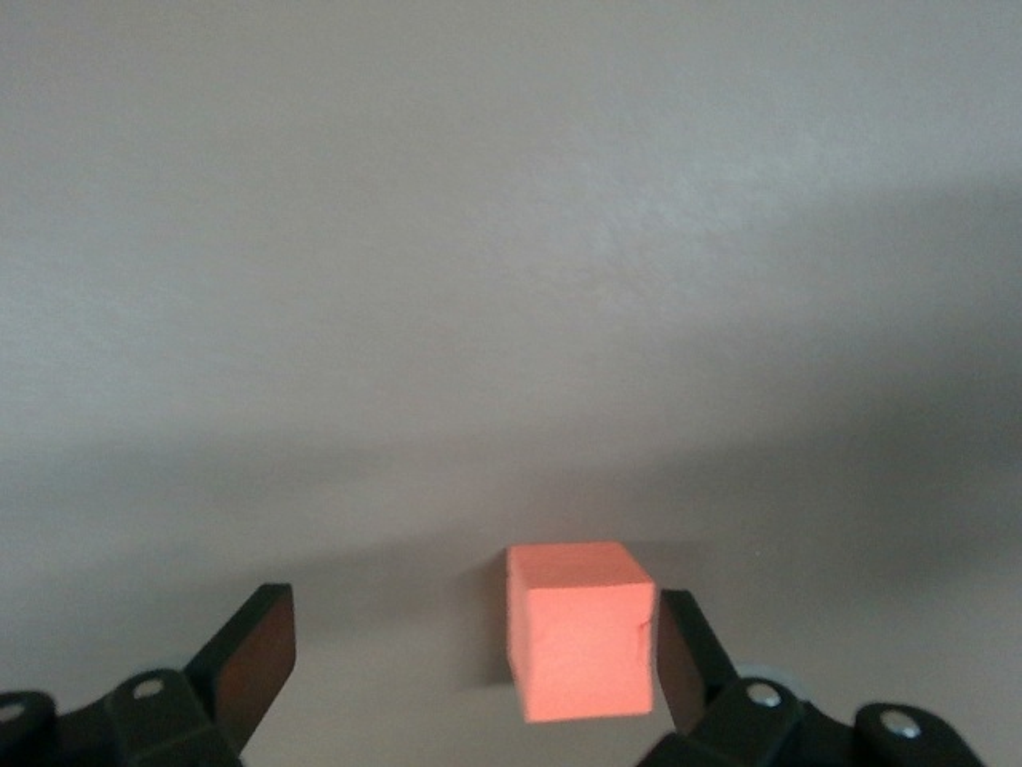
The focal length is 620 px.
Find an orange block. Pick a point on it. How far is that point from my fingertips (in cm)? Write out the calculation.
Where the fingertips would meet: pixel (477, 624), depth ~ 16.4 cm
Orange block: pixel (580, 631), depth ~ 26.8 cm
Forward = object depth - fingertip depth = 26.8 - 16.4 = 10.4 cm
Right of the fingertips ~ 3.8 cm
Down from the fingertips ~ 4.3 cm
Total distance = sqrt(forward**2 + right**2 + down**2) = sqrt(10.4**2 + 3.8**2 + 4.3**2) = 11.9 cm
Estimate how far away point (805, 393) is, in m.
0.337
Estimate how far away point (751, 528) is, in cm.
34.0
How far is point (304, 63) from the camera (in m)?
0.291
